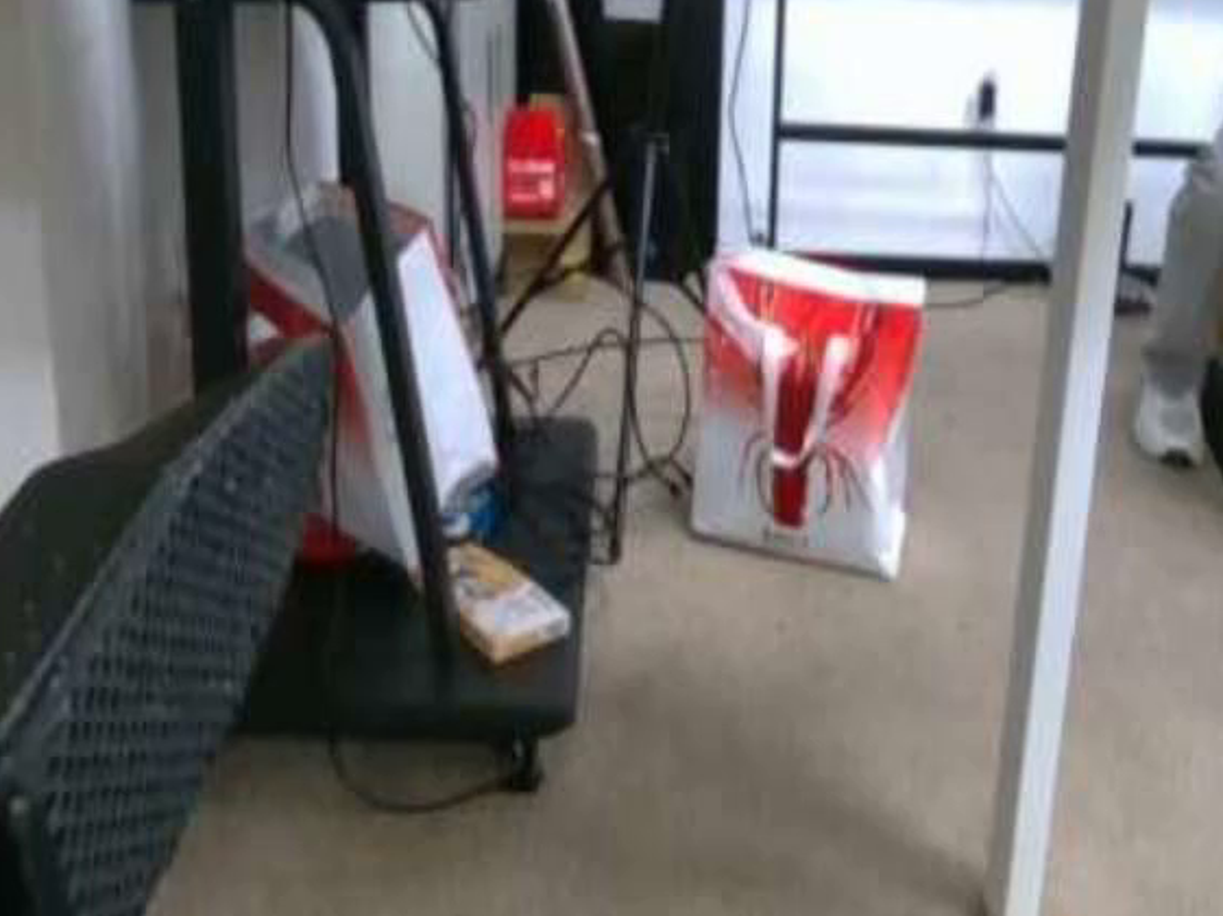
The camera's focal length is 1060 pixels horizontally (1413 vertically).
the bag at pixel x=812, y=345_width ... 0.27 meters
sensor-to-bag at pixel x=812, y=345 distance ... 1.42 meters
